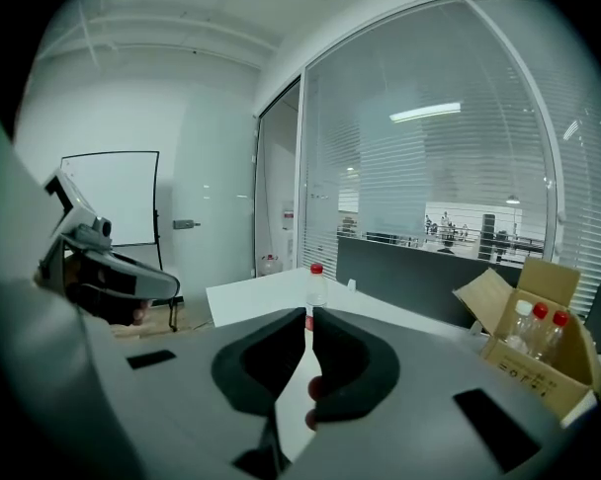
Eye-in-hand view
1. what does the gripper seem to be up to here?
it looks like it's lining up with a bottle, maybe to pick it up or pack it.
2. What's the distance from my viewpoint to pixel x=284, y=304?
Approx. 56.6 centimeters
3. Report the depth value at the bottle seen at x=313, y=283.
Approx. 37.3 centimeters
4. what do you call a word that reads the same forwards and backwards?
it's called a palindrome.
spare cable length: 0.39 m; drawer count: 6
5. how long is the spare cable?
0.39 m
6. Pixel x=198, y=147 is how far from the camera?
Approx. 120.4 centimeters
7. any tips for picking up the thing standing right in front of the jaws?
grip it gently around the middle and keep it upright
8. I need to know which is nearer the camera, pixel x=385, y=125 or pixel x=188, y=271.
Pixel x=385, y=125
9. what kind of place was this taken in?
it looks like an office or lab room with glass walls and blinds.
